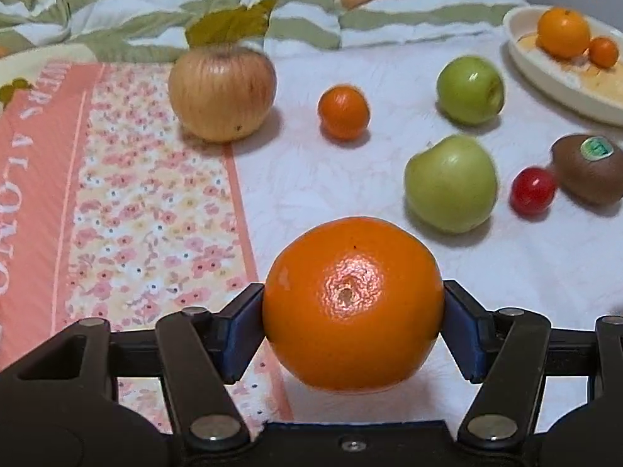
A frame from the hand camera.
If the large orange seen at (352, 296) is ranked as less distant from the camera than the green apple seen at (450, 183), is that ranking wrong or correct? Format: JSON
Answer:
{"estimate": "correct"}
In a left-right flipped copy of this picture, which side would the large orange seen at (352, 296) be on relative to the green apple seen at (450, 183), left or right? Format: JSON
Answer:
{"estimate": "right"}
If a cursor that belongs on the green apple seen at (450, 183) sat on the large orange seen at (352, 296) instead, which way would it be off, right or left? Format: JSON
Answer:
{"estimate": "left"}
